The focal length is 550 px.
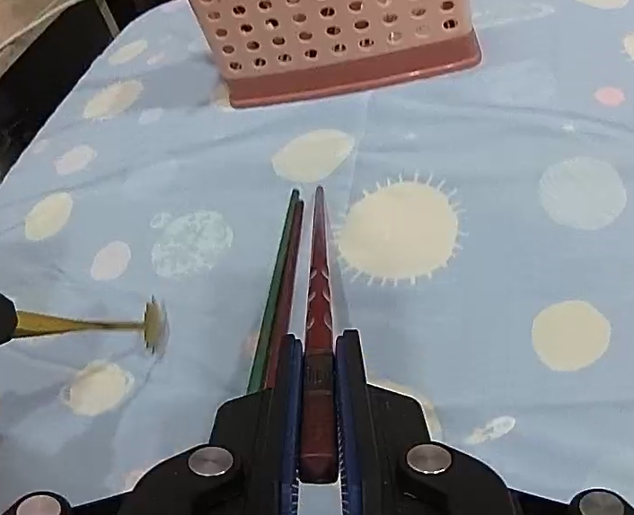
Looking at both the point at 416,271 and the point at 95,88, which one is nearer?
the point at 416,271

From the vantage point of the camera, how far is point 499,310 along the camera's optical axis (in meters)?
0.237

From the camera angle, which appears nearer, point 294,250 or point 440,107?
point 294,250

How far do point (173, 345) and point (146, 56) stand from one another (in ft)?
1.140

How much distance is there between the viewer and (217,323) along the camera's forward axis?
0.278m

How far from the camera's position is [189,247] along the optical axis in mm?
319

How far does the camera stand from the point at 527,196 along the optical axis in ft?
0.885

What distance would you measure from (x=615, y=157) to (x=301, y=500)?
9.17 inches

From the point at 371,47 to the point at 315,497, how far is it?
27.4 cm

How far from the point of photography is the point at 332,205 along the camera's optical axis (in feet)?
1.005

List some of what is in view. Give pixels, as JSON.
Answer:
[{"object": "gold flower-headed metal spoon", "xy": [103, 325]}]

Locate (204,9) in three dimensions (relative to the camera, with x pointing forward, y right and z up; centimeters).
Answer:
(33.9, -7.6, 16.4)

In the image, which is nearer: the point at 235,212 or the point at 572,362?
the point at 572,362

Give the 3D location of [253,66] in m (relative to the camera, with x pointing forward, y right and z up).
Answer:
(0.370, -0.044, 0.132)

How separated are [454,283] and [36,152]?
38.5 cm

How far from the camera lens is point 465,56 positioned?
351mm

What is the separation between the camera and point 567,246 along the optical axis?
0.246 m

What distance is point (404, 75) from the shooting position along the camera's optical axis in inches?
14.18
